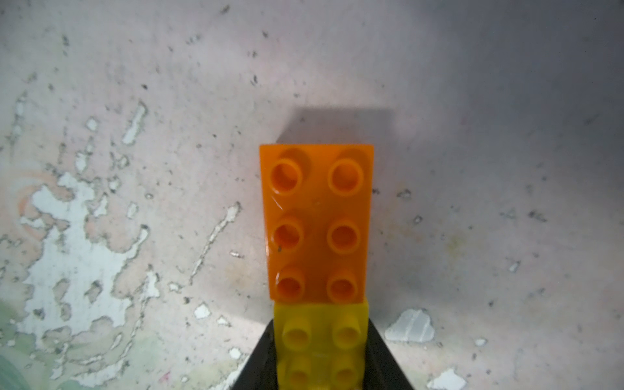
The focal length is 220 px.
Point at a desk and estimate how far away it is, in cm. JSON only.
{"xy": [135, 100], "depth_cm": 8.2}
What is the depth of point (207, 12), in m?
0.073
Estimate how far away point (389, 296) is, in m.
0.095
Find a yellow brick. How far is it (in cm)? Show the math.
Pixel: (320, 337)
Edge pixels: (275, 345), (366, 345)
Apparent size = 366 - 275 = 91 px
Physical size ≈ 3.1 cm
Distance = focal length × physical size / apparent size = 220 × 3.1 / 91 = 7.5 cm
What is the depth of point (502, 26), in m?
0.069
